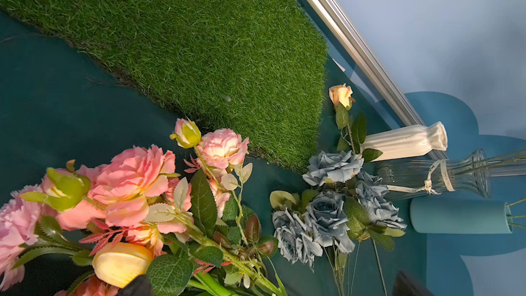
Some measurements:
Taken left-right from the claw, the large leaf @ [203, 206] is located 7.1 centimetres left.
Taken left-right from the claw, the yellow tulip @ [122, 261] is located 12.2 centimetres left.
Taken left-right from the claw, the pink carnation @ [9, 230] is located 18.8 centimetres left.
